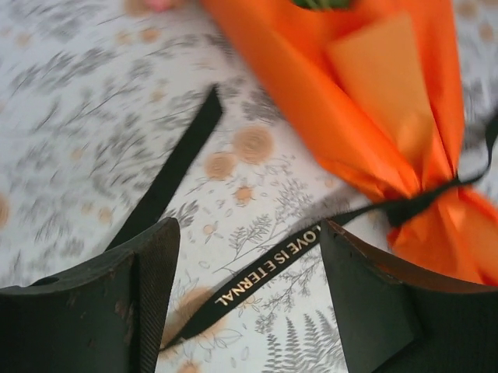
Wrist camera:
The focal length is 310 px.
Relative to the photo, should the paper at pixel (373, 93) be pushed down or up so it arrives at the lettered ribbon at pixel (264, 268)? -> down
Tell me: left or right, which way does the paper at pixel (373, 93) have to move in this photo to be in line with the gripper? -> left
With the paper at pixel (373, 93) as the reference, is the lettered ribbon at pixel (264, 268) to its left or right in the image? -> left
